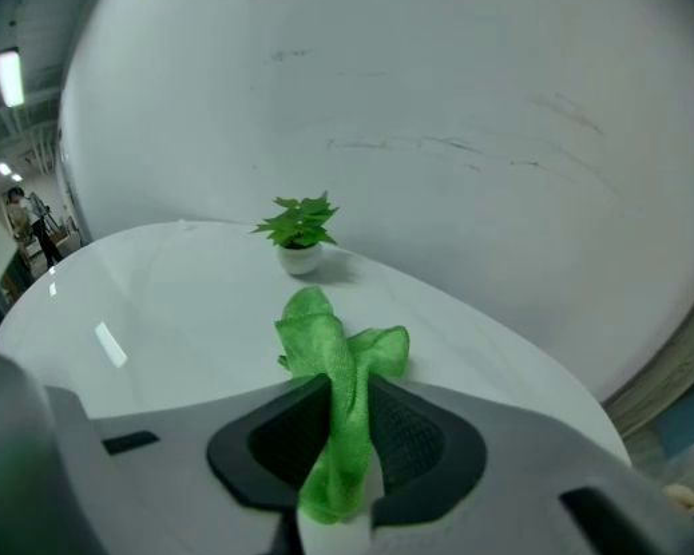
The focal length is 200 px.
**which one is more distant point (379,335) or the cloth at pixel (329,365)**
I'd go with point (379,335).

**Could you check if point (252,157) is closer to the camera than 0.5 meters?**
yes

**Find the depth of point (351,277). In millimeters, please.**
The depth is 277 millimeters.

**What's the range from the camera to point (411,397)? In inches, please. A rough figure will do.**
Roughly 3 inches from the viewpoint.

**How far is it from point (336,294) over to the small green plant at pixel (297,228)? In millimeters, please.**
Best guess: 94 millimeters.

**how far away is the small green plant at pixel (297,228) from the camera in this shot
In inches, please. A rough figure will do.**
Roughly 9 inches.

